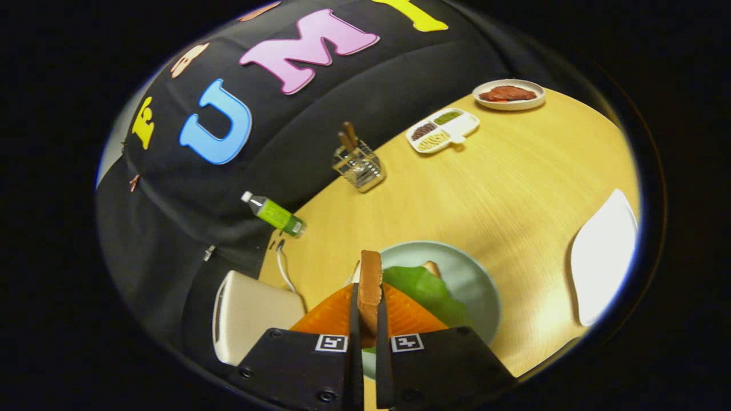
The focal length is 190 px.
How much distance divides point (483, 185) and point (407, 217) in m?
0.130

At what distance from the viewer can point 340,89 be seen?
0.419 metres

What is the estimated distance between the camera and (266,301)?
0.218 meters

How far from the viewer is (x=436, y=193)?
0.281m

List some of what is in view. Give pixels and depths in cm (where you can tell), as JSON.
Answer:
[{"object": "wire utensil holder", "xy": [358, 165]}, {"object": "cream toaster", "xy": [251, 317], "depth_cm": 16.9}, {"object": "leafy greens", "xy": [425, 288]}, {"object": "green bottle", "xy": [277, 215], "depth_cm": 47.3}, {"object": "divided white dish", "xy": [442, 130], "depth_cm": 33.9}, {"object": "white tray", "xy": [604, 265]}]

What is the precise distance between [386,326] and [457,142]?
1.115 feet

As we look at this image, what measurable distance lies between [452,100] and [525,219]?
1.738ft

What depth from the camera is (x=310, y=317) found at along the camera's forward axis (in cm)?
9.1

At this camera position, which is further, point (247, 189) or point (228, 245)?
point (228, 245)

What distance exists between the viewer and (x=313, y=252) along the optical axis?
395mm

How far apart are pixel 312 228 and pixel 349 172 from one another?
196 millimetres

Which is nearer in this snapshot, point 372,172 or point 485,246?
point 485,246

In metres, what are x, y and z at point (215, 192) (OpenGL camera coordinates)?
(-0.661, 0.102, -0.585)

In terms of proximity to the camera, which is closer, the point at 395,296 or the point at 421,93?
the point at 395,296

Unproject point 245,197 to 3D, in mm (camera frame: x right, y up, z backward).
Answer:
(-338, 49, -425)

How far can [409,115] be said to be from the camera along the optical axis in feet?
1.622

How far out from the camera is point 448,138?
318 millimetres

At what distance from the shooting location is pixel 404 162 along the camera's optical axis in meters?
0.395
